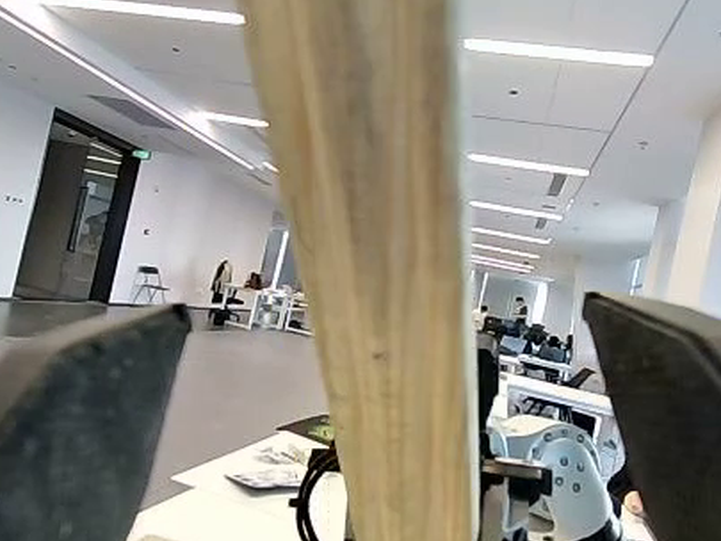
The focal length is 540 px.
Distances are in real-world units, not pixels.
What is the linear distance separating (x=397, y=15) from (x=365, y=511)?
4.90 inches

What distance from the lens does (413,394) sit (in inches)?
4.82

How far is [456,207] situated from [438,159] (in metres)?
0.015

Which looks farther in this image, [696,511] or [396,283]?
[396,283]

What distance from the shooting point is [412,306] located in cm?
10.5

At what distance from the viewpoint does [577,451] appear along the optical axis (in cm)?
36.9

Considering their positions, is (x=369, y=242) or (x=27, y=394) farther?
(x=369, y=242)

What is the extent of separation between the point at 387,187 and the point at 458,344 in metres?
0.042

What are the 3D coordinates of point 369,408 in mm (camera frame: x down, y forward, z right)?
(33, 128, 2)

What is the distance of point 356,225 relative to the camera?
9.1 cm

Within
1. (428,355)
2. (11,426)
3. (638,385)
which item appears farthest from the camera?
(428,355)

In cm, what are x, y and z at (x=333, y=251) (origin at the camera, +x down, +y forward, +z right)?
(-0.3, 9.6, -0.5)

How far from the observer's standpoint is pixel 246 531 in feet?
2.366

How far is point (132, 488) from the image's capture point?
0.238 ft

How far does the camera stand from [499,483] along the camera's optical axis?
11.02 inches

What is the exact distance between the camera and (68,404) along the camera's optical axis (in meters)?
0.061

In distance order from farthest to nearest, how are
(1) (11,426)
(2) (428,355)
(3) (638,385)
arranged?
(2) (428,355) > (3) (638,385) > (1) (11,426)

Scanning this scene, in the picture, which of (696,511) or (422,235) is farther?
(422,235)

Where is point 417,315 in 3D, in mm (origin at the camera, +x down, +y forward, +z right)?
(9, 106, 11)

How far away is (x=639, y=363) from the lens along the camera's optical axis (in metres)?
0.077
